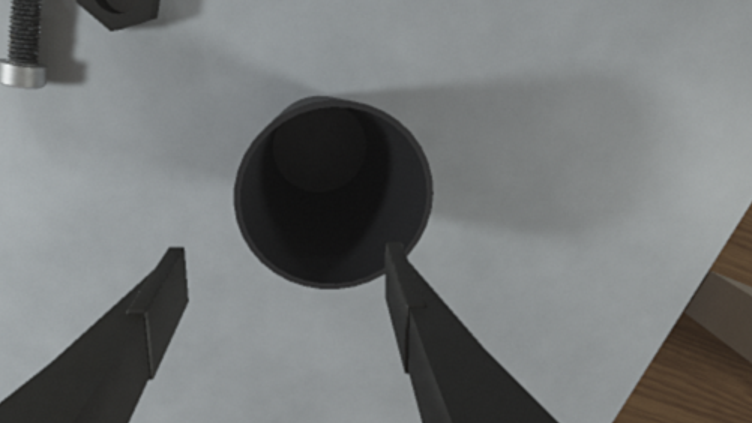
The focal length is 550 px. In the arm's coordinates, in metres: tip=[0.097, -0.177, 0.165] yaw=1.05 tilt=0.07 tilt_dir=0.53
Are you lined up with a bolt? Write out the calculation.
Bolt: pixel (24, 33)
Where the gripper would land: (282, 139)
Error right in the picture ≈ -0.135 m
Error up in the picture ≈ 0.066 m
Picture right, in the arm's axes = (cos(yaw), sin(yaw)) = (cos(1.05), sin(1.05)) = (0.498, 0.867)
Picture up, in the arm's axes = (-sin(yaw), cos(yaw)) = (-0.867, 0.498)
Move = error right × picture right + error up × picture up = -0.135 × (0.498, 0.867) + 0.066 × (-0.867, 0.498) = (-0.124, -0.084) m
New position = tip + move = (0.097, -0.177) + (-0.124, -0.084) = (-0.027, -0.261) m
Length of the move = √((-0.124)² + (-0.084)²) = 0.150 m
Lined up (within 0.02 m)? 0.150 ≥ 0.02, so no
